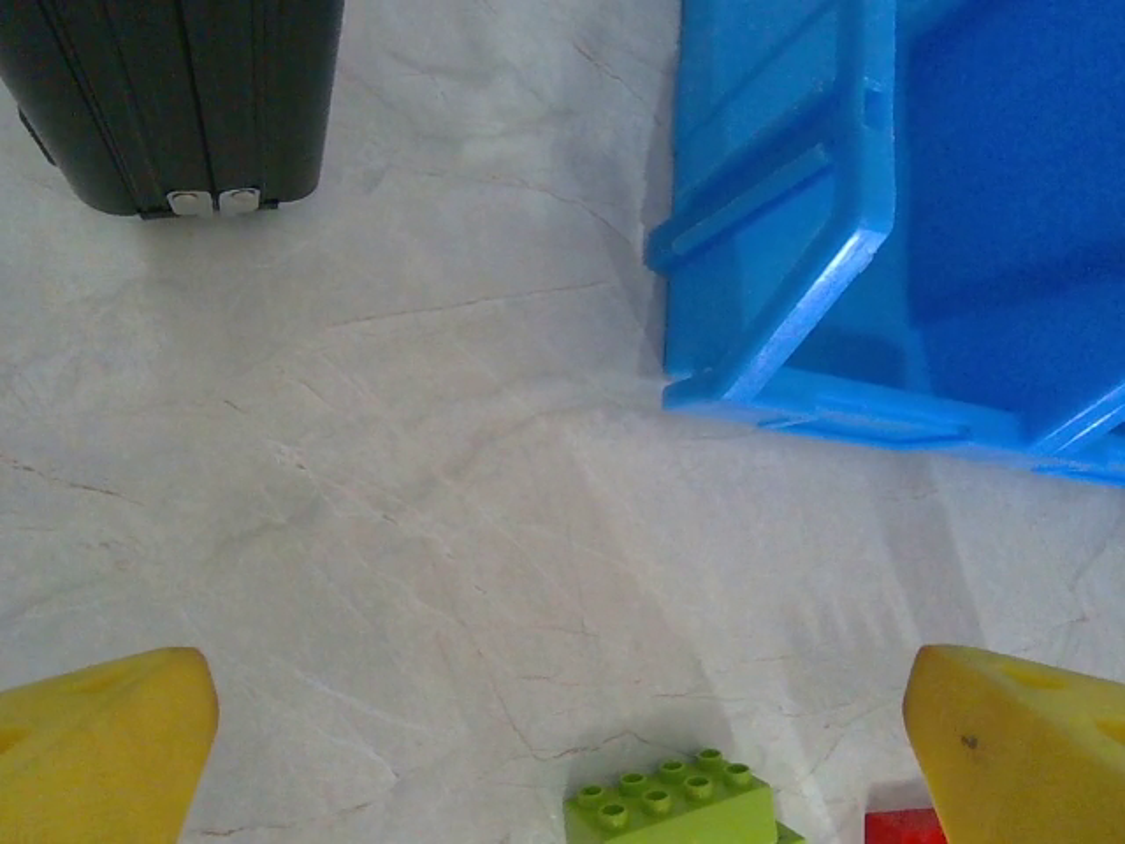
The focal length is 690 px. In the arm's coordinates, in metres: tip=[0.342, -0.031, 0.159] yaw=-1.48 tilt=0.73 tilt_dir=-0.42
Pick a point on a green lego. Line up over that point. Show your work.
Green lego: pixel (709, 800)
Going straight down, the gripper lands at: (382, 604)
Offset right in the picture: about 0.102 m
Offset up in the picture: about -0.066 m
Picture right, in the arm's axes = (cos(yaw), sin(yaw)) = (cos(-1.48), sin(-1.48)) = (0.091, -0.996)
Picture up, in the arm's axes = (-sin(yaw), cos(yaw)) = (0.996, 0.091)
Move = offset right * picture right + offset up * picture up = 0.102 * (0.091, -0.996) + (-0.066) * (0.996, 0.091) = (-0.056, -0.108) m
New position = tip + move = (0.342, -0.031) + (-0.056, -0.108) = (0.286, -0.139) m
Distance to move = sqrt((-0.056)^2 + (-0.108)^2) = 0.122 m
Already lined up (within 0.02 m)? 0.122 >= 0.02, so no
